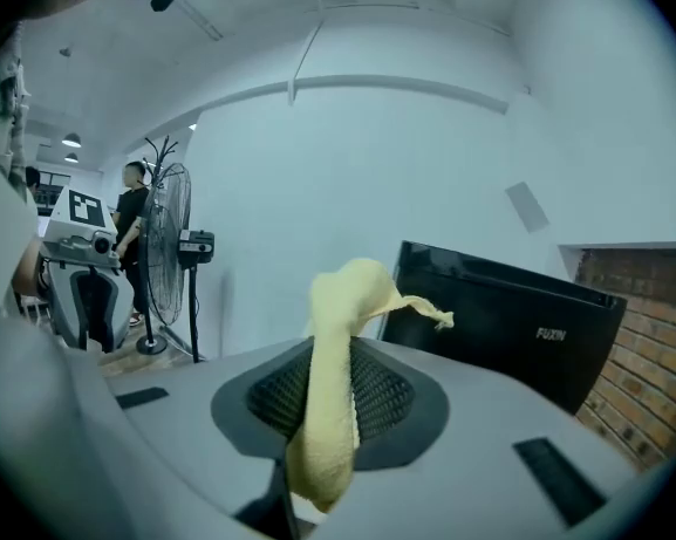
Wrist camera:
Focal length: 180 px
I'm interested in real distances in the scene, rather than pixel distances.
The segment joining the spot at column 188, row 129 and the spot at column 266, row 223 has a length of 146.2 cm.
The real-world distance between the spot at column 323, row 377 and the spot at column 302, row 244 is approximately 80.8 cm.
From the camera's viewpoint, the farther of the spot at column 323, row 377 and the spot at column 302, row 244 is the spot at column 302, row 244.
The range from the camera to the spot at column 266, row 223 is 90.1 cm.
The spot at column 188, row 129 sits 104.3 cm from the camera.
